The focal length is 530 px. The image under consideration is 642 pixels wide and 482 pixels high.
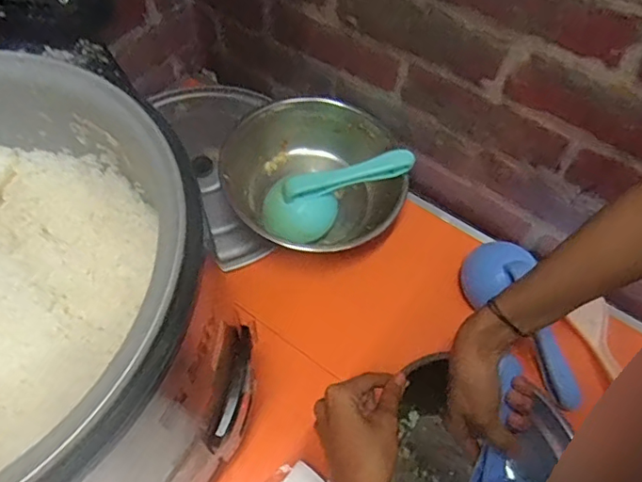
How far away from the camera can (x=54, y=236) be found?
19.26 inches

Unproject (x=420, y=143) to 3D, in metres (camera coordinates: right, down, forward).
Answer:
(0.133, -0.130, 0.707)

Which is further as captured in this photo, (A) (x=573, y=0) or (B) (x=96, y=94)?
(A) (x=573, y=0)

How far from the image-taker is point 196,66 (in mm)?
900

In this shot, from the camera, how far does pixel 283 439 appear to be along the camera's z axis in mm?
613

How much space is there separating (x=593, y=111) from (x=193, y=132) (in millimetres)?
547

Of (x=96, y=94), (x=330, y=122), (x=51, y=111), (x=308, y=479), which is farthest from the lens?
(x=330, y=122)

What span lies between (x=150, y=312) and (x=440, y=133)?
1.558ft

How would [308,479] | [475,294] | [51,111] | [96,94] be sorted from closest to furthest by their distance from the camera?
[96,94]
[51,111]
[308,479]
[475,294]

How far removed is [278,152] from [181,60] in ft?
0.919

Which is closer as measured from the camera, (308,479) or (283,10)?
(308,479)

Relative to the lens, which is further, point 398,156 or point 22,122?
point 398,156

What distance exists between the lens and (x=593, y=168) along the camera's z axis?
559 millimetres

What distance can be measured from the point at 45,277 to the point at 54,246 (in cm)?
3.0

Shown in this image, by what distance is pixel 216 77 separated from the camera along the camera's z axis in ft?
2.956

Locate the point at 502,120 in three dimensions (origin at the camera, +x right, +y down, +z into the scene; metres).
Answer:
(0.203, -0.136, 0.593)

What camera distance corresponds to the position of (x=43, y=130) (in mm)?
467

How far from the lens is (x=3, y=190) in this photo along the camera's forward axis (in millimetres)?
467

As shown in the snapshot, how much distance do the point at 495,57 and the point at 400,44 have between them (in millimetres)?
117

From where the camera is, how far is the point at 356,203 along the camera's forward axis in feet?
2.423

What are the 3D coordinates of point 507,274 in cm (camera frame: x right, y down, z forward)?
(21.7, 3.9, 61.6)

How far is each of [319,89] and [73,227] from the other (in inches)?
16.29

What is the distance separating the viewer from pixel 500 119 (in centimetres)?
59.4
